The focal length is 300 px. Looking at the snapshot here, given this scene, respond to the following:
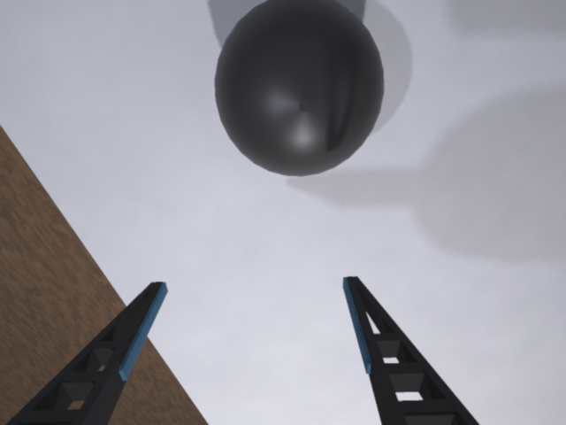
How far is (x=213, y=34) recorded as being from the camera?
0.147 metres

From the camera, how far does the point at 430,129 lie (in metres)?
0.170

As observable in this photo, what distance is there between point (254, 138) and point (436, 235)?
156 mm

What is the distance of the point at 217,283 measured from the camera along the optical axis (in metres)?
0.221

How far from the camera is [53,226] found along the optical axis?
1124mm

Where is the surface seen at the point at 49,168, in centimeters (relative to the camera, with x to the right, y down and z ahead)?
(-14.0, -2.6, 17.8)

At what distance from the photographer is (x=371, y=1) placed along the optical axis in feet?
0.465

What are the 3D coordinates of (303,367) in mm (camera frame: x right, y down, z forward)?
(19, 138, 267)

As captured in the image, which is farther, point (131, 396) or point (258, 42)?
point (131, 396)

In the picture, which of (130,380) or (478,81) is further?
(130,380)

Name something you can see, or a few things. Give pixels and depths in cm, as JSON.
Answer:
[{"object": "ball", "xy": [299, 85], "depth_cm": 9.4}]

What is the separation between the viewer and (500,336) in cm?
25.2

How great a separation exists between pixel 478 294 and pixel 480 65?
165 millimetres

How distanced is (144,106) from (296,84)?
0.106 metres

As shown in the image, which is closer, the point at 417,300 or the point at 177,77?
the point at 177,77

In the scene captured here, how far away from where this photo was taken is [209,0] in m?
0.141

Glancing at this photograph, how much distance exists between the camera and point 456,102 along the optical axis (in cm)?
16.4

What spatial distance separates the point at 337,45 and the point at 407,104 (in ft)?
0.284
